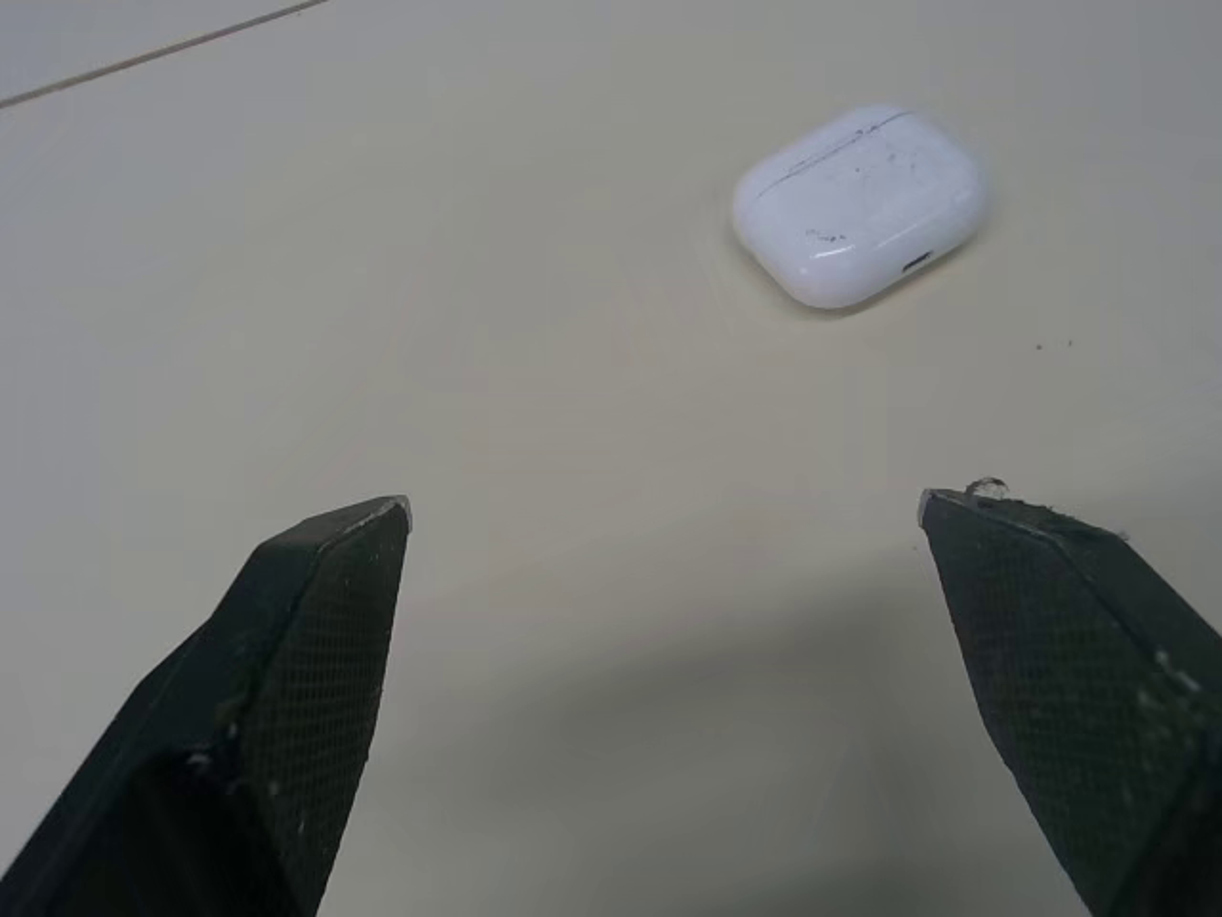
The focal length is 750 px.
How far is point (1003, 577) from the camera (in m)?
0.080
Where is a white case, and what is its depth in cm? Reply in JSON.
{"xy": [875, 195], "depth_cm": 16.4}
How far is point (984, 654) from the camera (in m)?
0.085
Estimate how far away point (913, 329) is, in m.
0.161
